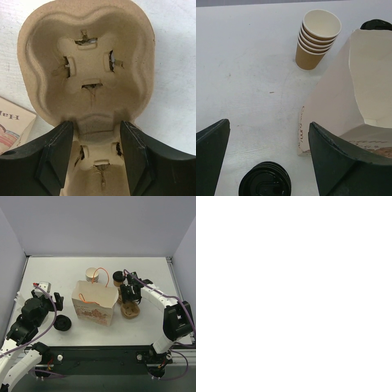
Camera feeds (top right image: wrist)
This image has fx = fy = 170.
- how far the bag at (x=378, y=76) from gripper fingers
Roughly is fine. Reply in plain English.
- About 224 millimetres.
